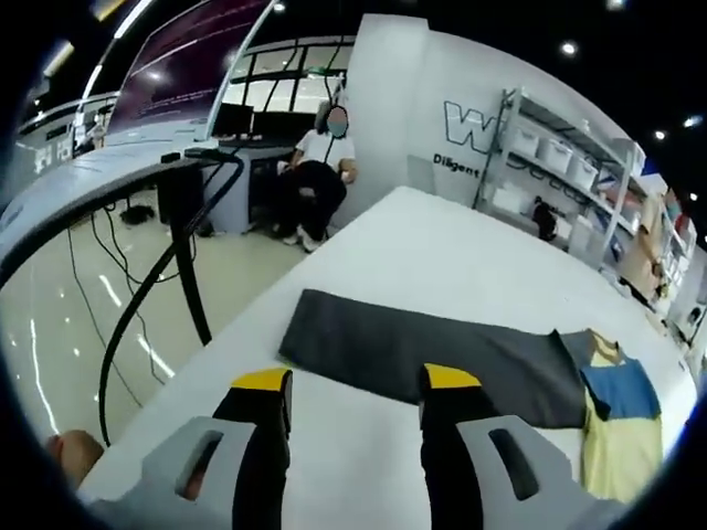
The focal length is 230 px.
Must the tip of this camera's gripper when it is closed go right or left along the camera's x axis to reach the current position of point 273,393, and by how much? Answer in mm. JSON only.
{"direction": "left", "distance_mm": 31}

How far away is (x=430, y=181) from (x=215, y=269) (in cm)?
184.2

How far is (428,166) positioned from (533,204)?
4.240 ft

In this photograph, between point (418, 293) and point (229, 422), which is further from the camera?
point (418, 293)

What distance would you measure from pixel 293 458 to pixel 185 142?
229 millimetres

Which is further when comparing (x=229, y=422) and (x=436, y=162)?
(x=436, y=162)

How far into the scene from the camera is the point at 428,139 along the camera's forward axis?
7.063 ft

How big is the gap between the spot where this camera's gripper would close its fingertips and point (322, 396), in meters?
0.043

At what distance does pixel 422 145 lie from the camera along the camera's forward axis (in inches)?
86.44

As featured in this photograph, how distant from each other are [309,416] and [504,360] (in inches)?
7.17

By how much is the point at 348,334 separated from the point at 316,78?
3.577 metres

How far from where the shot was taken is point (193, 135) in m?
0.134

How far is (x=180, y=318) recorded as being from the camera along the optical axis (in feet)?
3.218

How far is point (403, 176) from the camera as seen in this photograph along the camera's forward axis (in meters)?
2.332

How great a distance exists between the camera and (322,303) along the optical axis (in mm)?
212

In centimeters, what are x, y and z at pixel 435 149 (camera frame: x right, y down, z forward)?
(81.1, -122.1, 218.3)

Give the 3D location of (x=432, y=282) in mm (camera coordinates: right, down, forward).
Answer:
(95, 22, 293)

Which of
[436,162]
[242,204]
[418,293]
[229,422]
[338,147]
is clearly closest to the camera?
[229,422]

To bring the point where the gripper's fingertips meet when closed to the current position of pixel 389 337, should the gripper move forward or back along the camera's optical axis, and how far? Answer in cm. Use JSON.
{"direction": "forward", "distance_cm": 6.7}

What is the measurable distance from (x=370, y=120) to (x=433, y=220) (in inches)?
80.88

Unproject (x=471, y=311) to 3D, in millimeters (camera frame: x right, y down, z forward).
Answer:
(131, 55, 249)

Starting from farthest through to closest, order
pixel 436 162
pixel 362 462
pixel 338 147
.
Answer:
pixel 436 162, pixel 338 147, pixel 362 462

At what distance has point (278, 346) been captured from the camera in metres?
0.162

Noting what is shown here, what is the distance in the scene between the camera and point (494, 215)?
1751 millimetres

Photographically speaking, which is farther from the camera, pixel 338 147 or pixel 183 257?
pixel 338 147

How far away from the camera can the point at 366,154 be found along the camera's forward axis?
2267 mm

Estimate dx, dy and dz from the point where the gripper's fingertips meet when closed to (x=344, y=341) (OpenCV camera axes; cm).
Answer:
(-0.9, 1.0, 5.3)
